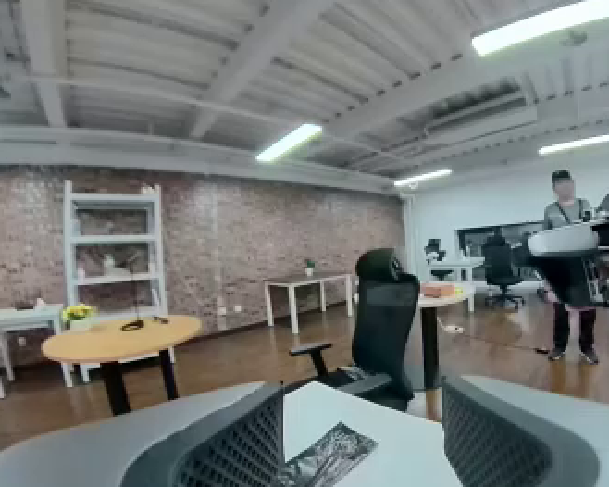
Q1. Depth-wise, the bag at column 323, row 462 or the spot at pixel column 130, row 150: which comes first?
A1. The bag at column 323, row 462

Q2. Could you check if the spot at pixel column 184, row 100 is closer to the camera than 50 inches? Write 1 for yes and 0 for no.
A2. 0

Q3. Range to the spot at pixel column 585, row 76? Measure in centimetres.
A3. Roughly 201 centimetres

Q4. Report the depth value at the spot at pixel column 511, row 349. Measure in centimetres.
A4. Roughly 222 centimetres

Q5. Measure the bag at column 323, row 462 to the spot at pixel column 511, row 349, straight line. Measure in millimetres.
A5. Roughly 2748 millimetres

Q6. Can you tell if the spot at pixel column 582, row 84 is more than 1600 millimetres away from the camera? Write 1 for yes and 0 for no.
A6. 1

